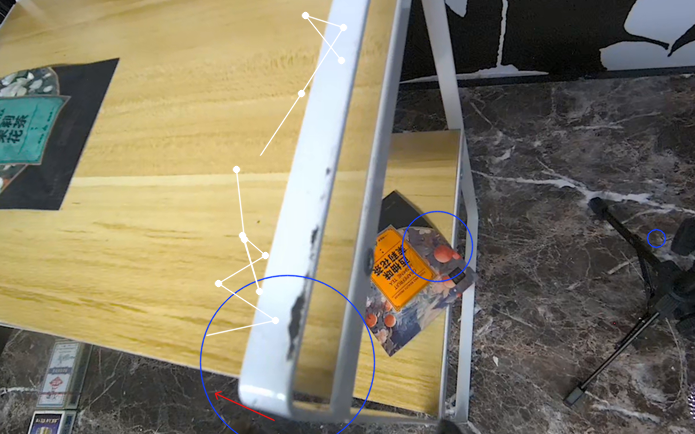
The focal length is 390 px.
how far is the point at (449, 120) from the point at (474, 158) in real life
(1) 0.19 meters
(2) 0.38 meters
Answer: 1
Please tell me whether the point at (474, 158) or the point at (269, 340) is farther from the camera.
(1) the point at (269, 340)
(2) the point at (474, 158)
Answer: 2
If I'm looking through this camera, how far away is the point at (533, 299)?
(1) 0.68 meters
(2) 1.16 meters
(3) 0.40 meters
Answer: 3
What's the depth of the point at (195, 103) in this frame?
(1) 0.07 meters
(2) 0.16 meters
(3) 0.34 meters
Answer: 2
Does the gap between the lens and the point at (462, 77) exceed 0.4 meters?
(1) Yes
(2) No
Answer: 1
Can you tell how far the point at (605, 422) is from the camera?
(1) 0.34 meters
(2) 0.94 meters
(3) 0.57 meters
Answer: 1
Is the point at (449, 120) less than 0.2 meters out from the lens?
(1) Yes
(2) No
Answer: 2
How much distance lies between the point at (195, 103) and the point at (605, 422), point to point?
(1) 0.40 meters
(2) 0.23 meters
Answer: 1
